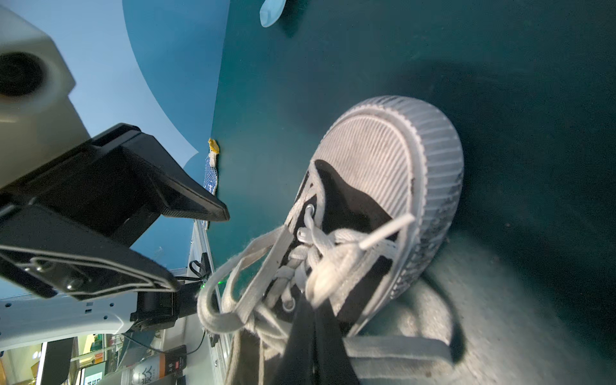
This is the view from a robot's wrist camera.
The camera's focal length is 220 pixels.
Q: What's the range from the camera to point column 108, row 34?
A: 473 millimeters.
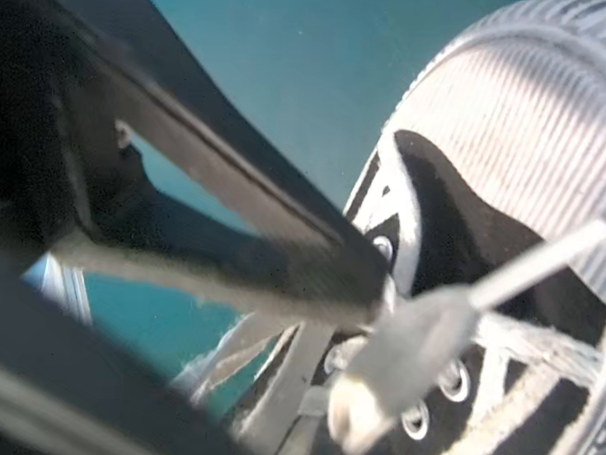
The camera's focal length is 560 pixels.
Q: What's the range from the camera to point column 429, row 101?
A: 145 millimeters.
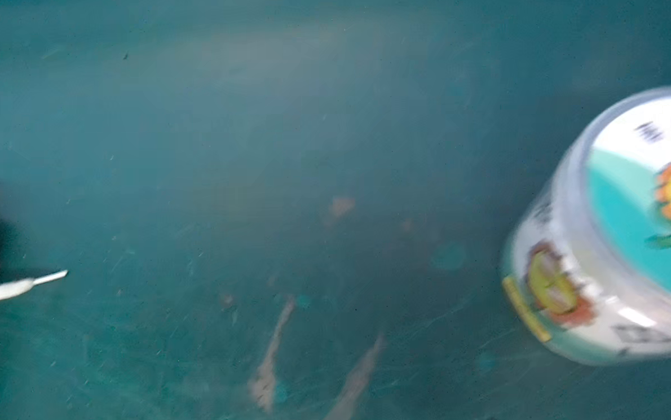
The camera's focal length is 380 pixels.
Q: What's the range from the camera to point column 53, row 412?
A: 192 millimeters.
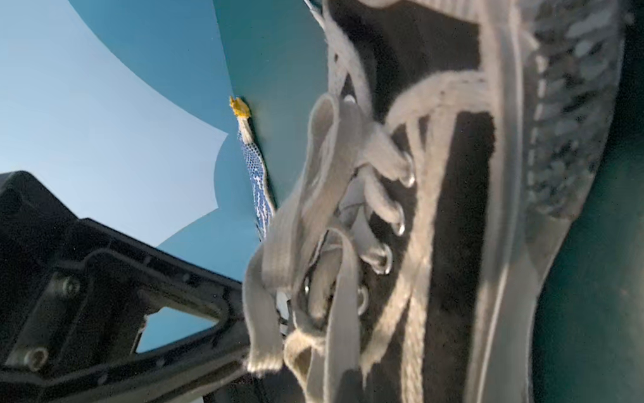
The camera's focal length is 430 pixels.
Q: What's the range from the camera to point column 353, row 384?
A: 89 millimeters.
